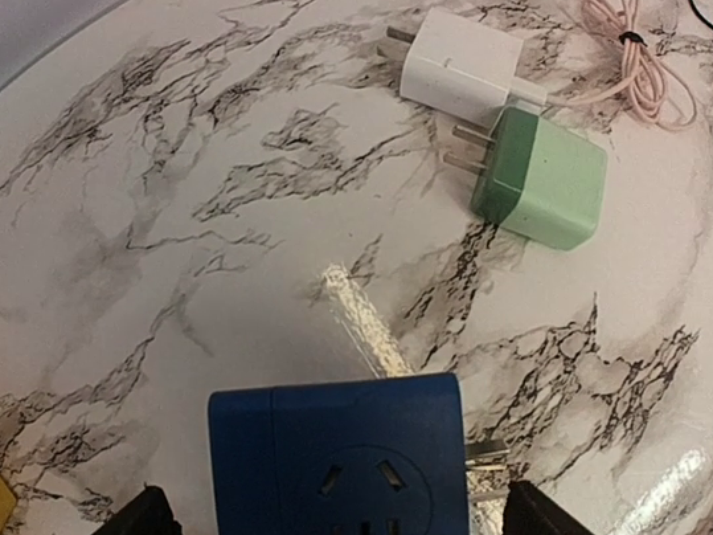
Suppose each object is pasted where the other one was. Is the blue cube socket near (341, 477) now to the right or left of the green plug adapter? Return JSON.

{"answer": "right"}

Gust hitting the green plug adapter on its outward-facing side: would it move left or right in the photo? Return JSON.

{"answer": "left"}

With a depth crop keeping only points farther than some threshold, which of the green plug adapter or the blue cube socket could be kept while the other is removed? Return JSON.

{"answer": "the green plug adapter"}

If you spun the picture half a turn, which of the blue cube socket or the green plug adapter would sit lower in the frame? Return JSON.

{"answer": "the green plug adapter"}

